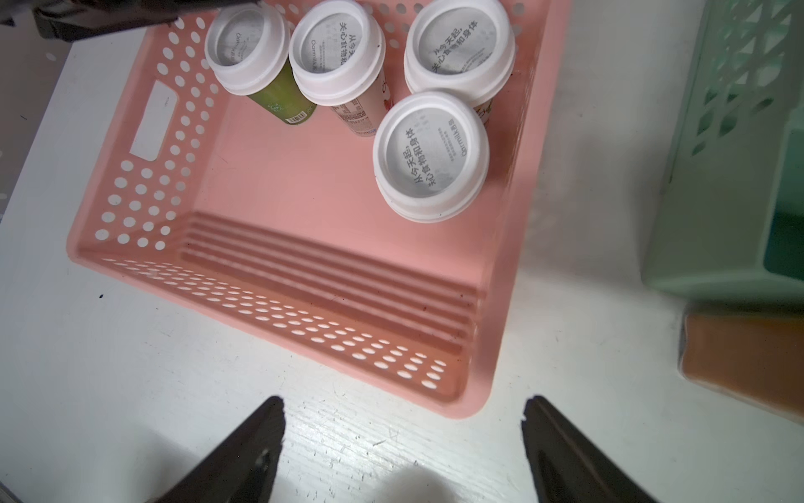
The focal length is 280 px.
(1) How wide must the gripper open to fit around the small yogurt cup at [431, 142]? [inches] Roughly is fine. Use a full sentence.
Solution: For the small yogurt cup at [431, 142], the width is 3 inches.
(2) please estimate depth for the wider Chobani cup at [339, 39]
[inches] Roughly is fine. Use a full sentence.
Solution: The wider Chobani cup at [339, 39] lies at roughly 8 inches from the camera.
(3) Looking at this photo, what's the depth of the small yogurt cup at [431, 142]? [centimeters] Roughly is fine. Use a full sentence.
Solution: The estimated depth of the small yogurt cup at [431, 142] from the camera is 17 centimeters.
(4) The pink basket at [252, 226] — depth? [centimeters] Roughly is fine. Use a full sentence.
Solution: The distance between the lens and the pink basket at [252, 226] is 28 centimeters.
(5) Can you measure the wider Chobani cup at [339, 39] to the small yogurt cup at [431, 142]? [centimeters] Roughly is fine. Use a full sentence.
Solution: As the crow flies, the wider Chobani cup at [339, 39] to the small yogurt cup at [431, 142] is 11 centimeters.
